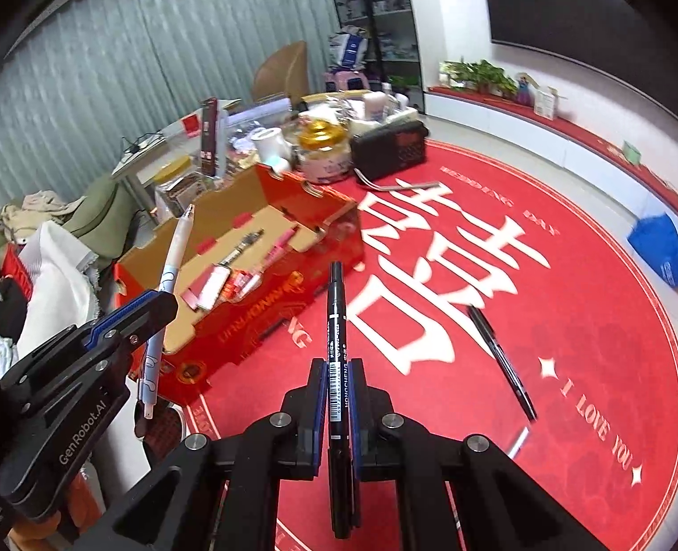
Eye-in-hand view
### What depth would a depth sensor at the camera report for the point at <240, 399>?
1. 0.249 m
2. 0.170 m
1.

### Tell me the distance from the viewpoint to the point at <270, 217>.
1. 0.165 m
2. 0.455 m
3. 0.756 m
4. 0.274 m
2.

### What is the true 3D distance from the point at <352, 345> to the point at <222, 425>?
1. 0.089 m
2. 0.161 m
2.

